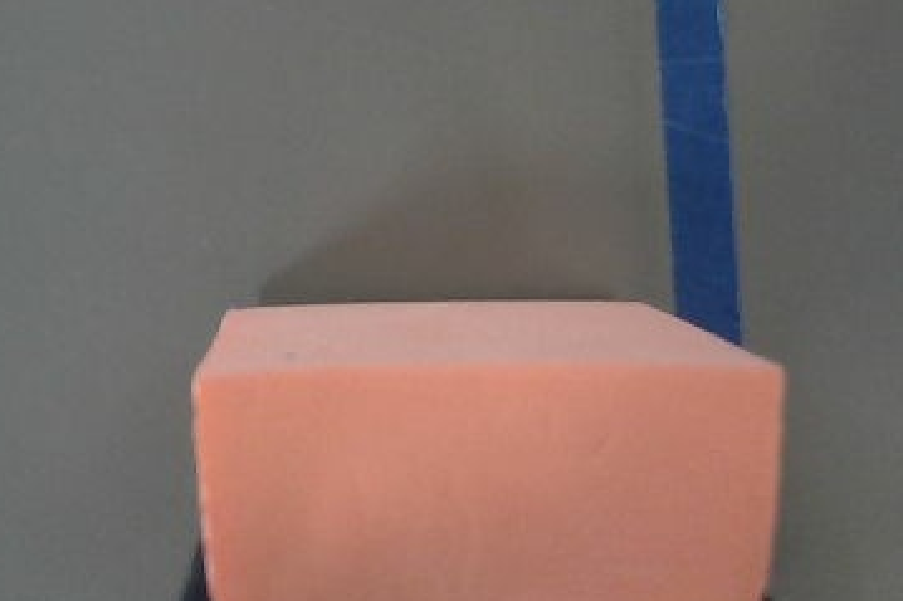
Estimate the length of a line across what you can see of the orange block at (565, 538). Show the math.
True size ~ 5.8 cm
Endpoints: (204, 538), (770, 538)
Apparent size = 770 - 204 = 566 px
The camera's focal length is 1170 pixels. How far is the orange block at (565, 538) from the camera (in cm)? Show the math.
Distance from the camera = focal length * true size / apparent size = 1170 * 5.8 / 566 = 12.0 cm
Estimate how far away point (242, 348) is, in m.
0.138
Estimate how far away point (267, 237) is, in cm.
18.4
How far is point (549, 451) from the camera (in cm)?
11.9
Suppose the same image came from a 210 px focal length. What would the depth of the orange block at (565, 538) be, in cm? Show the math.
Distance from the camera = focal length * true size / apparent size = 210 * 5.8 / 566 = 2.2 cm
